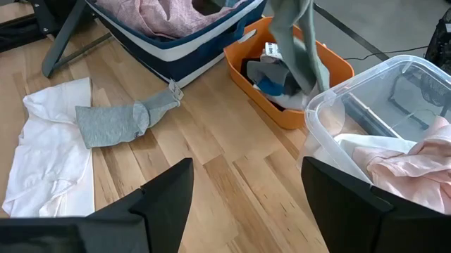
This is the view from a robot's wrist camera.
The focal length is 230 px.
> Measured horizontally, which side edge of the photo is a longer distance from the white cloth @ [51, 183]: left or right? Answer in JSON.
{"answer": "right"}
> Laying a cloth over one half of the frame, left or right, which half leaves the part of the white cloth @ [51, 183] uncovered? Answer in JSON.
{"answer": "right"}
